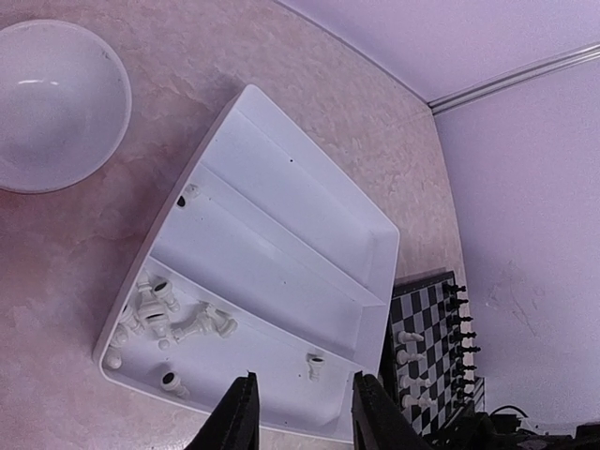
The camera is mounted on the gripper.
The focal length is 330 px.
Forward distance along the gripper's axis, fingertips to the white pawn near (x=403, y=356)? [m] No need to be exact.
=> 0.22 metres
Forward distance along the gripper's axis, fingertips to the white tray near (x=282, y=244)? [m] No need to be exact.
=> 0.21 metres
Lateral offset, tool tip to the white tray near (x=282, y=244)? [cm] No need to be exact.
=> 2 centimetres to the left
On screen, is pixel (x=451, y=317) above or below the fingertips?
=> above
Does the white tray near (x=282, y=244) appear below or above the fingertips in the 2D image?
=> above
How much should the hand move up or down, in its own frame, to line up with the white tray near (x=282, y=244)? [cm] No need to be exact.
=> 6 centimetres down
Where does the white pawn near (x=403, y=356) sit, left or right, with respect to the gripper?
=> right
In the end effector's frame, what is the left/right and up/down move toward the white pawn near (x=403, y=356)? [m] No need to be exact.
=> 0.13 metres to the right; 0.24 metres down
